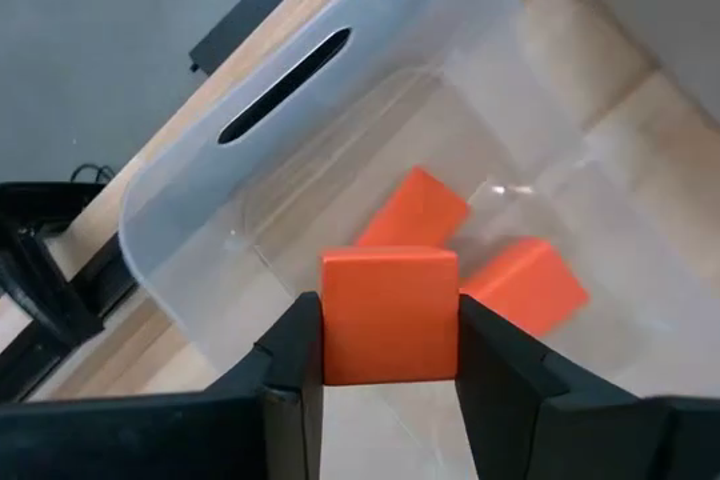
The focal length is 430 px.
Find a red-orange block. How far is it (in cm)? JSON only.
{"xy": [390, 292], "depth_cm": 9.4}
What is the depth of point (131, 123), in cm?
108.4
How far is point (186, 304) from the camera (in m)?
0.213
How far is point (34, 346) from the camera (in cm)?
20.7
